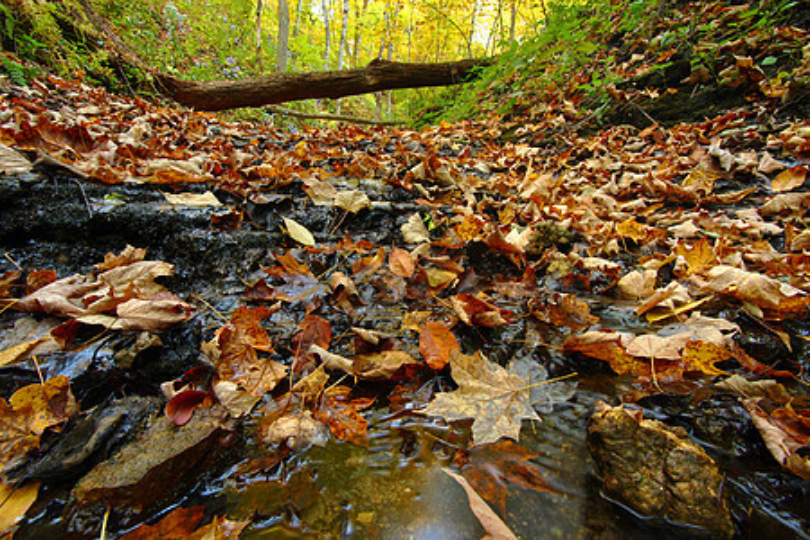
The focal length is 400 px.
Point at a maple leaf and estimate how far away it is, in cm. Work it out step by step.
Position in the image: (485, 398)
Edges: (450, 371), (539, 420)
Apparent span = √((539 - 450)² + (420 - 371)²) = 102 px
True span ≈ 11.5 cm
Distance from the camera = focal length × true span / apparent span = 400 × 11.5 / 102 = 45.1 cm
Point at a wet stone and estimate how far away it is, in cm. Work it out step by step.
Position in the image: (155, 461)
Edges: (78, 504), (225, 422)
Apparent span = √((225 - 78)² + (504 - 422)²) = 168 px
True span ≈ 16.9 cm
Distance from the camera = focal length × true span / apparent span = 400 × 16.9 / 168 = 40.2 cm
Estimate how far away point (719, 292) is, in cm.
55.2
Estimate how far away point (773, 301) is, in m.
0.52
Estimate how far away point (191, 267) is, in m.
0.61
